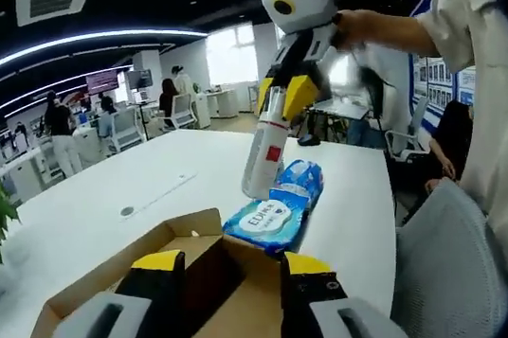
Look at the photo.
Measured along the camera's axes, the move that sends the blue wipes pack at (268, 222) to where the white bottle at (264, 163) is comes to 0.030 meters left, 0.106 meters up and 0.135 meters back.
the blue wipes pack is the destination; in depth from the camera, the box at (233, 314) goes farther
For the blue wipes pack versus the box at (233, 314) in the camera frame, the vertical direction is up.
